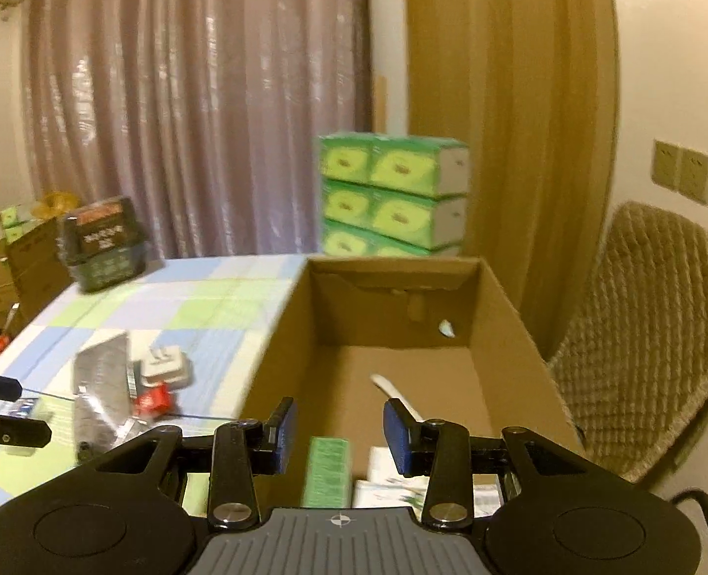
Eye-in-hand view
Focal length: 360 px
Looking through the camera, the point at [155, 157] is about 53.8 inches away.
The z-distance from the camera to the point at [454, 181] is 21.0 inches.
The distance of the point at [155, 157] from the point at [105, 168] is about 12.8 inches.
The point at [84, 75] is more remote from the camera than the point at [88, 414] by 34.0 inches.
